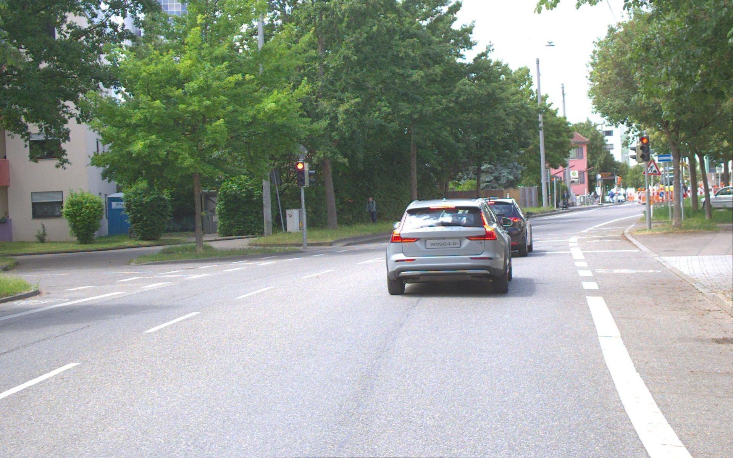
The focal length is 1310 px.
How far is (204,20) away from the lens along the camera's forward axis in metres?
44.6

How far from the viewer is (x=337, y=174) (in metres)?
57.3

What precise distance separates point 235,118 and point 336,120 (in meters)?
6.52

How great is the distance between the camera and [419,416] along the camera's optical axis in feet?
29.7

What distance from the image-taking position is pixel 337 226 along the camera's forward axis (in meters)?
60.5

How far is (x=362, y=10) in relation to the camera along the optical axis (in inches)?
2059

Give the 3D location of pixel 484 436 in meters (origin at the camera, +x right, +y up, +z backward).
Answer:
(0.77, -1.35, -8.35)

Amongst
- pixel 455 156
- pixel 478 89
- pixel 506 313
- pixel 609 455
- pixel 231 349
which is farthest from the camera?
pixel 455 156

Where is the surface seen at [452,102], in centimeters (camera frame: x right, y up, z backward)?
(439, 601, -6510)

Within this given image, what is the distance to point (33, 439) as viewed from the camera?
27.8 feet

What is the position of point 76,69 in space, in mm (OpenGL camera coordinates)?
(-10723, 5724, -48710)

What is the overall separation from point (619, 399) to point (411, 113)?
5513 centimetres

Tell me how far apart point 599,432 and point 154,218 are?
5141cm

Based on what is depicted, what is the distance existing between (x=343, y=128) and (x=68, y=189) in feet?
49.9

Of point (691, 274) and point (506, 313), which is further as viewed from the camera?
point (691, 274)

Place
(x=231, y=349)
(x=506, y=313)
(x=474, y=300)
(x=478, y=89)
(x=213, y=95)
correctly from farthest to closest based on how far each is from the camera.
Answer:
(x=478, y=89)
(x=213, y=95)
(x=474, y=300)
(x=506, y=313)
(x=231, y=349)

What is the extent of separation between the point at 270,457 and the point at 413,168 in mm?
68169

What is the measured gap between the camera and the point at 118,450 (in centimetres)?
799

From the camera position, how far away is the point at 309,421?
347 inches

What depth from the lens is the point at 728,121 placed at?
42448 mm

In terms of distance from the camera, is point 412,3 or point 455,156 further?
point 455,156

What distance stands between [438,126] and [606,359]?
5356cm

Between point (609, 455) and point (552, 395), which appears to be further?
point (552, 395)
